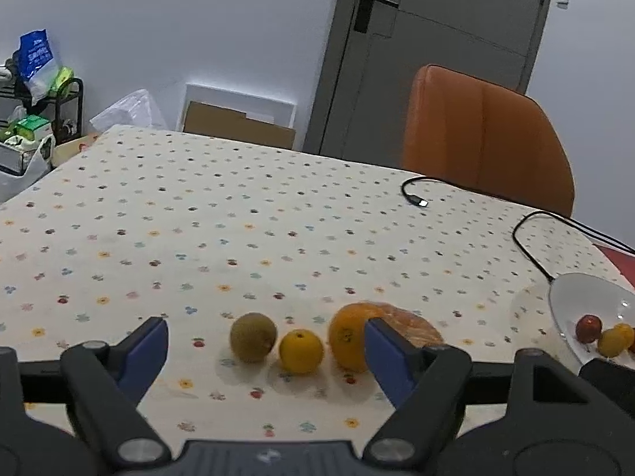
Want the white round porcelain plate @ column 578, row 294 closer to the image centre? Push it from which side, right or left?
right
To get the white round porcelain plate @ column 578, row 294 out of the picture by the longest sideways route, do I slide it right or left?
left
